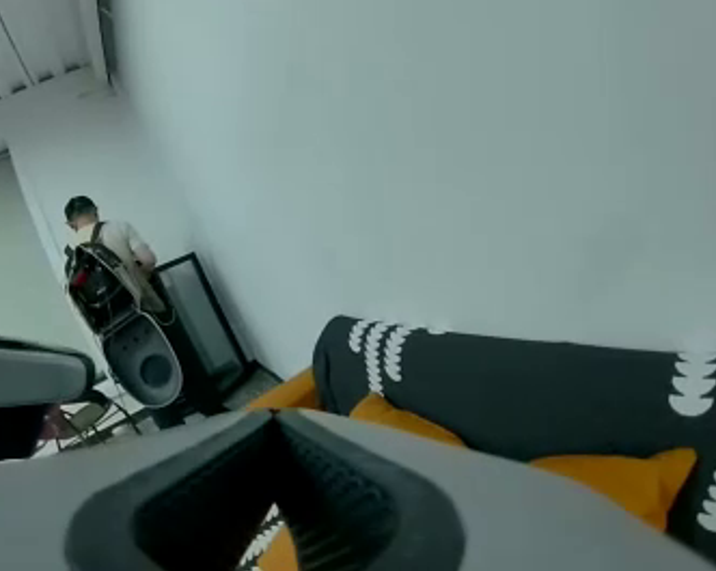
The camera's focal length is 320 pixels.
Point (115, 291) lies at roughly 121.3 cm from the camera.
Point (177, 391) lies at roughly 125.9 cm from the camera.
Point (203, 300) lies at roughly 209.8 cm from the camera.
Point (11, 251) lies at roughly 153.4 cm from the camera.
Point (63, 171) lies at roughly 164.7 cm from the camera.
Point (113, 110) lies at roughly 181.3 cm from the camera.
